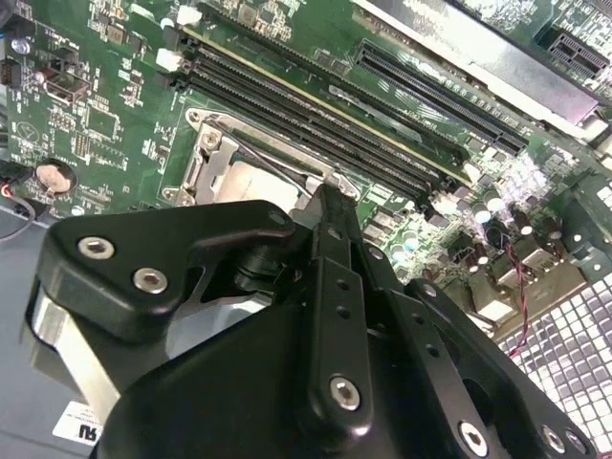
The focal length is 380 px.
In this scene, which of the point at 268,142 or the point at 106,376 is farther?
the point at 268,142

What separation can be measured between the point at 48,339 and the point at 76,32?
16.4cm

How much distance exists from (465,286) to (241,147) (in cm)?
16.4

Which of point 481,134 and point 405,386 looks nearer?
point 405,386

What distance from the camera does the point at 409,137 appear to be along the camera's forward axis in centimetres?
16.8

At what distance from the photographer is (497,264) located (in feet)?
0.76

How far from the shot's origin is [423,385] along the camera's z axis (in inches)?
2.93

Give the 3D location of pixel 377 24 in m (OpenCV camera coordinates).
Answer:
(0.019, -0.053, 0.099)

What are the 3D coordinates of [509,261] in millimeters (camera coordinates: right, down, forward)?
(121, 21, 222)

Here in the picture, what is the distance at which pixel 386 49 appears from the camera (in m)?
0.17

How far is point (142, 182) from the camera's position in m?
0.23

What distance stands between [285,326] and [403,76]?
5.03 inches

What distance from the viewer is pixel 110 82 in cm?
19.2

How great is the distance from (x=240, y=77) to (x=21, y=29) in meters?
0.11

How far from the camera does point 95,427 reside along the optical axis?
0.624 feet

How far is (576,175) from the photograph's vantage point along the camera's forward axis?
0.19 m

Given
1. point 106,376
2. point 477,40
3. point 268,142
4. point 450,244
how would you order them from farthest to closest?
point 450,244
point 268,142
point 477,40
point 106,376

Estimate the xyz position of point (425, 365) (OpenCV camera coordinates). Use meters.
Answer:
(0.025, 0.029, 0.078)

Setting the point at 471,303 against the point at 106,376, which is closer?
the point at 106,376

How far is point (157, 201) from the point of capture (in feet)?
0.78

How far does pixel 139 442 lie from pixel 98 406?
0.88 inches

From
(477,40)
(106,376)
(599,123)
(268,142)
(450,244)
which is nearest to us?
(106,376)

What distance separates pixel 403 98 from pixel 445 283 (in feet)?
0.43
